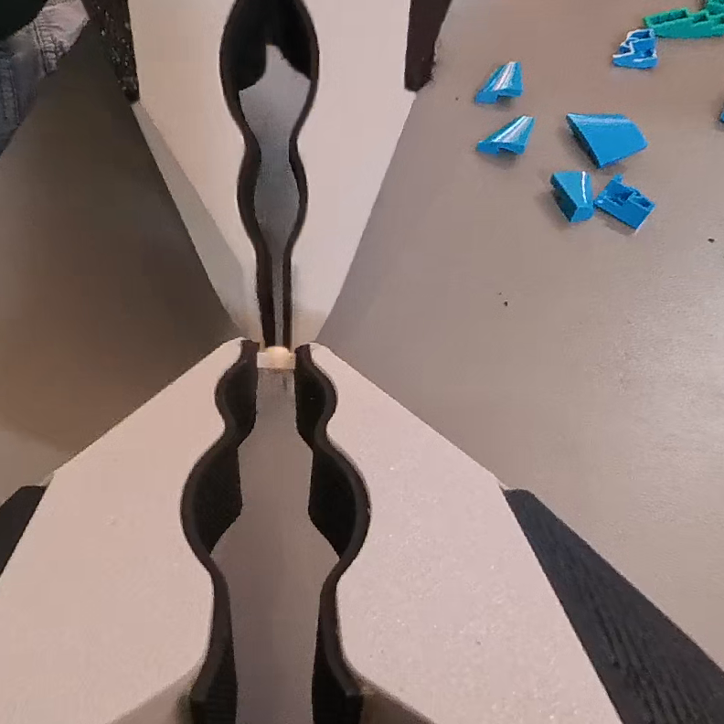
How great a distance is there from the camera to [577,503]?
0.19 metres

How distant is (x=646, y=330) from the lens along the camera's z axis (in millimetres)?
222

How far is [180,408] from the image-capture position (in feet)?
0.36

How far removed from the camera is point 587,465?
0.19 m

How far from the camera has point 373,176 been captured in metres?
0.16

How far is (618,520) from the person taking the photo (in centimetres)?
18.6

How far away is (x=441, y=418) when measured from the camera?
0.20 meters

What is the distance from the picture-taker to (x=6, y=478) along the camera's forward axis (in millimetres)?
169
